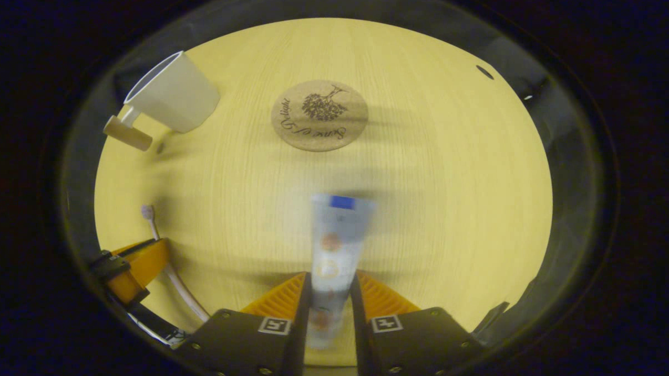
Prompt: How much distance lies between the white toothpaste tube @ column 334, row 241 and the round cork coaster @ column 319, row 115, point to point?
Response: approximately 13.1 cm

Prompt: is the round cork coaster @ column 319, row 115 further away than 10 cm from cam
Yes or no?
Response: yes

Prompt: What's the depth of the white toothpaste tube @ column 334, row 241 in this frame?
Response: approximately 11.0 cm

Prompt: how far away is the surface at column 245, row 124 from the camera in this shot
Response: approximately 16.0 cm

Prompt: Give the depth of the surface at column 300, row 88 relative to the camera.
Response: approximately 16.7 cm

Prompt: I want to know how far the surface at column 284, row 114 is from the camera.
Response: approximately 16.0 cm

